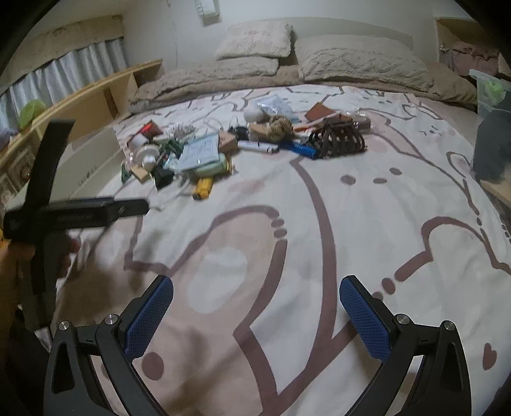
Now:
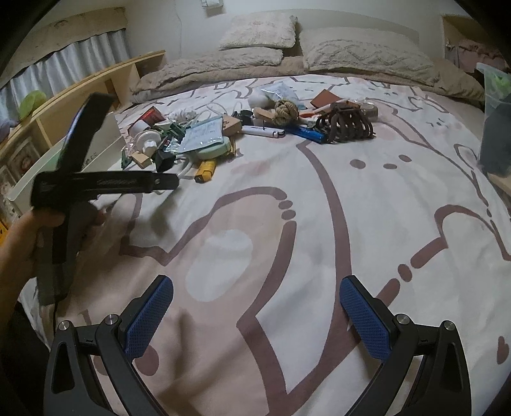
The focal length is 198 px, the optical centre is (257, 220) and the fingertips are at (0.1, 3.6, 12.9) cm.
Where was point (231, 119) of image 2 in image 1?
[227, 136]
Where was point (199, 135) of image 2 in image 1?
[196, 153]
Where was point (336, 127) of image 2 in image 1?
[328, 142]
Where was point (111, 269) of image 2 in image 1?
[116, 283]
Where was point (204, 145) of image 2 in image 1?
[201, 163]
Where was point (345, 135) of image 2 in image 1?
[337, 149]
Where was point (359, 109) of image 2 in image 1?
[351, 123]
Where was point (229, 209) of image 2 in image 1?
[225, 227]
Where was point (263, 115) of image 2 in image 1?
[257, 131]
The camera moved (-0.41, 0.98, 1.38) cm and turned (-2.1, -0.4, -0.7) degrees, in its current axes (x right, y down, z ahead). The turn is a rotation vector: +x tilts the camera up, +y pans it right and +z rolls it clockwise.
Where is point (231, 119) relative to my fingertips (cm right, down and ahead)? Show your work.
In image 1: (227, 136)
Lens distortion: too large to triangulate
Depth by eye ≈ 28.7 cm
Right of the camera ≈ -4.2 cm
Down from the camera ≈ -16.2 cm
From the fingertips = (right, down, depth) − fingertips = (-4.2, -16.2, 28.7) − (0.1, 3.6, 12.9) = (-4.3, -19.8, 15.8) cm
Would the fingertips close on that exact spot? no
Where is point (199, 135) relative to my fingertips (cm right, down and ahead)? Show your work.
In image 1: (196, 153)
Lens distortion: too large to triangulate
Depth by eye ≈ 25.5 cm
Right of the camera ≈ -8.2 cm
Down from the camera ≈ -12.0 cm
From the fingertips = (right, down, depth) − fingertips = (-8.2, -12.0, 25.5) − (0.1, 3.6, 12.9) = (-8.3, -15.6, 12.6) cm
Would the fingertips close on that exact spot? no
